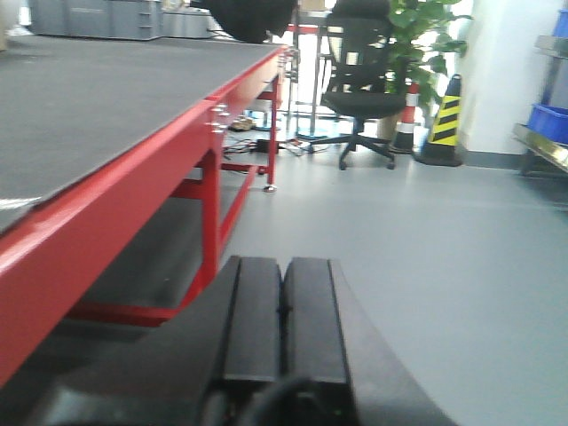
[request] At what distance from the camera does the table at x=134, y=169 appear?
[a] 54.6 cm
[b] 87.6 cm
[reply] a
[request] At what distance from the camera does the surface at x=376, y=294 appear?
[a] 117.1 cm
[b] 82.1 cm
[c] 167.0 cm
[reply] c
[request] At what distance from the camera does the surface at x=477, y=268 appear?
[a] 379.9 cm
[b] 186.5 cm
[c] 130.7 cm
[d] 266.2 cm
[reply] b
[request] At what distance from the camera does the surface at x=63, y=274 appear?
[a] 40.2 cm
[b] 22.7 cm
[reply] a
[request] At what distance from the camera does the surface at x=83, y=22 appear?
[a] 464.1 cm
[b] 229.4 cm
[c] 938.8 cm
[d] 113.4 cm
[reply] b
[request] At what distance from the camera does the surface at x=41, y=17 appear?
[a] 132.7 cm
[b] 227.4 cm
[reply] b
